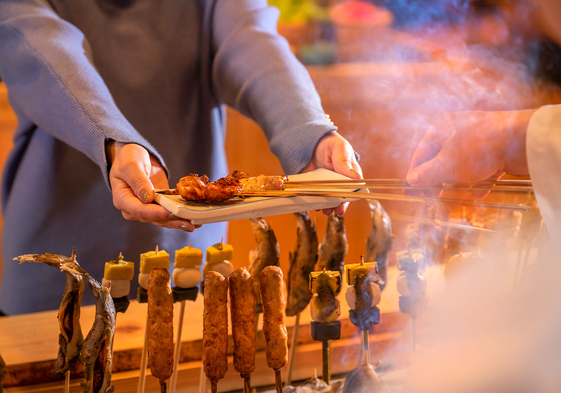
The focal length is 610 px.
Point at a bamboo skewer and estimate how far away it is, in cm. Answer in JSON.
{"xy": [391, 197], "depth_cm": 63.9}
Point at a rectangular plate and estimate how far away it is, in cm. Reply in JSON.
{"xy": [255, 202], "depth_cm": 75.6}
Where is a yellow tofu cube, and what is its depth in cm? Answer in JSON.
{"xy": [362, 270], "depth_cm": 77.9}
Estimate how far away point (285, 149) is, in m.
0.996
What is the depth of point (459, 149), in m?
0.677
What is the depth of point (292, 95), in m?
1.029
